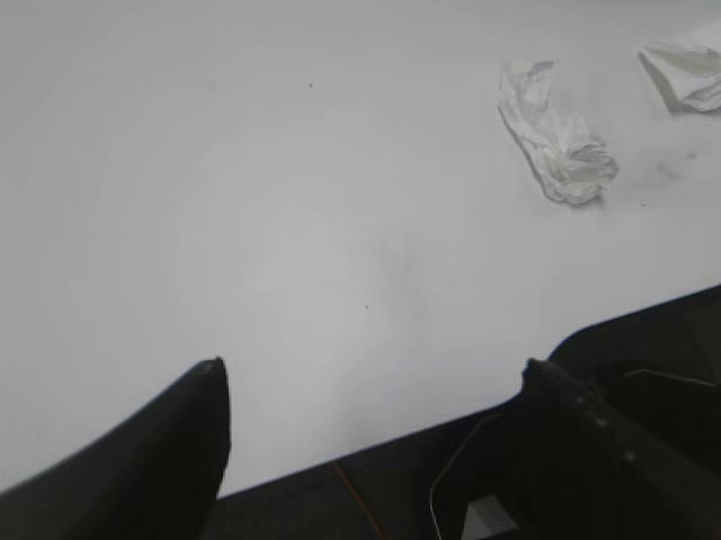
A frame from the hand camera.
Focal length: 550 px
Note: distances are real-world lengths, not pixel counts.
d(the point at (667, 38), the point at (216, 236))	0.321 m
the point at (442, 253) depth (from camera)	0.328 m
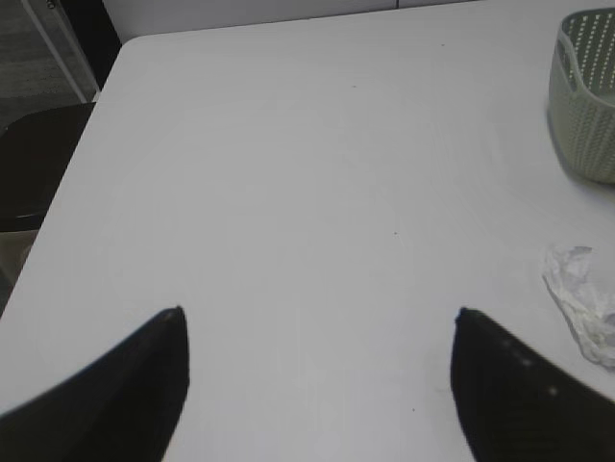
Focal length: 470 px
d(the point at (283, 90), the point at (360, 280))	0.279 m
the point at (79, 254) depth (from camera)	0.416 m
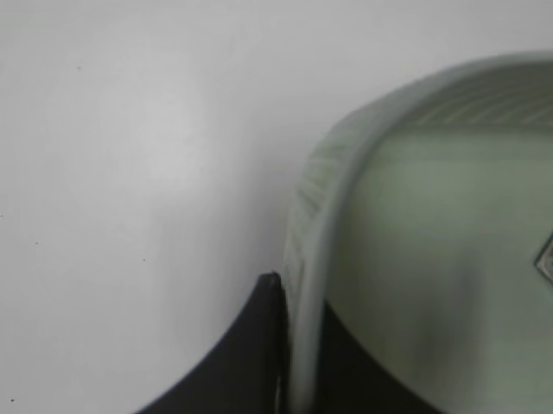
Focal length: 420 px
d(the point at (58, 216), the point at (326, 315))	0.190 m
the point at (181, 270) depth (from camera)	0.242 m
